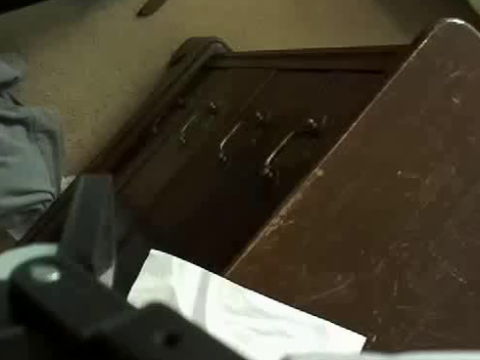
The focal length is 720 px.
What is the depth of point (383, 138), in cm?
59.3
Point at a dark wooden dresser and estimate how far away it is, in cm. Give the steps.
Pixel: (311, 164)
Opposite edges: (314, 313), (452, 20)
Apparent size = √((452 - 314)² + (313 - 20)²) = 324 px
Actual size ≈ 26.9 cm
Distance from the camera = focal length · actual size / apparent size = 720 · 26.9 / 324 = 59.8 cm
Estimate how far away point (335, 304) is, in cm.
59.3
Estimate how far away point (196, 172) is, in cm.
83.6
